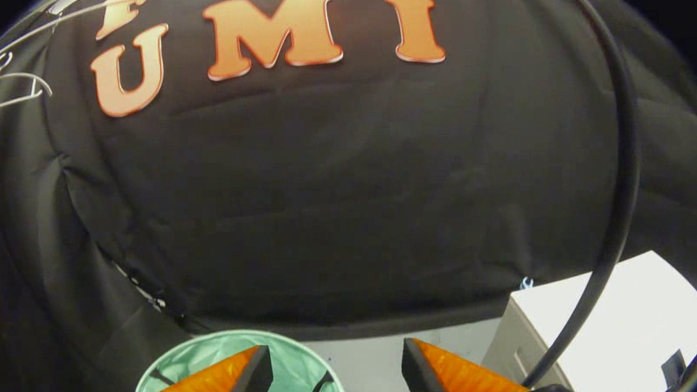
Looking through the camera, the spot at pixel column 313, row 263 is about 902 mm away.
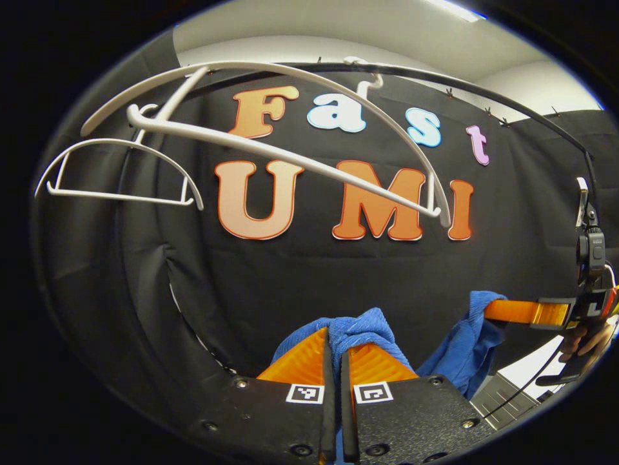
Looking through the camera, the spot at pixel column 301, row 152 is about 699 mm away.
